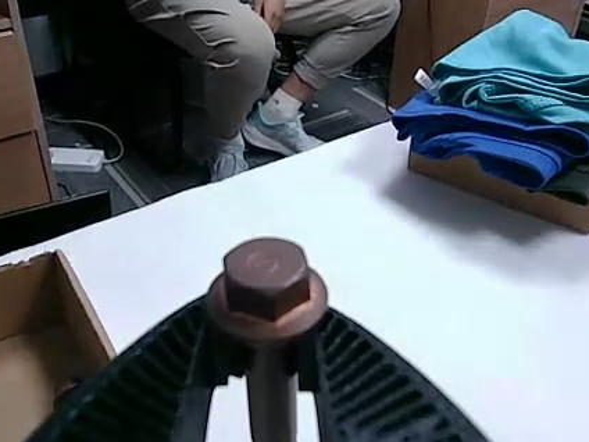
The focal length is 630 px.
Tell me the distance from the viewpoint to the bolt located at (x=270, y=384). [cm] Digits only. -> 12.4
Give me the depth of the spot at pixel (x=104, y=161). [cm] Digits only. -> 178.4
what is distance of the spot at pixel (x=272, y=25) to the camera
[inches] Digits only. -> 63.0
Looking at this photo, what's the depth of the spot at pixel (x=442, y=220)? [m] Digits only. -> 0.474
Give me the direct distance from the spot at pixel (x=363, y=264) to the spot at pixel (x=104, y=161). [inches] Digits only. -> 58.6
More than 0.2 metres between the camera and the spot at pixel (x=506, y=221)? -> Yes
